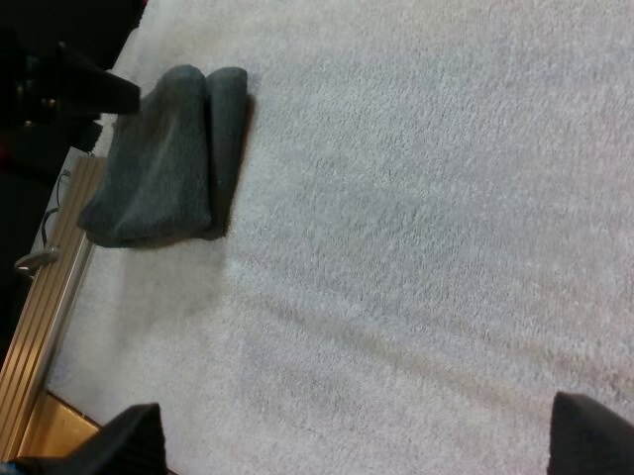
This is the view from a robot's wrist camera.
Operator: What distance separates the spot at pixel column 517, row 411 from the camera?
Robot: 34.6 cm.
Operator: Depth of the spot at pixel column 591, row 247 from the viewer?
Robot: 34.3 cm.
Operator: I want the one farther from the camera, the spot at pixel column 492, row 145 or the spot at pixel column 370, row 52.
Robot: The spot at pixel column 370, row 52.
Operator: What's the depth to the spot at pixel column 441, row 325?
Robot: 38.7 cm.
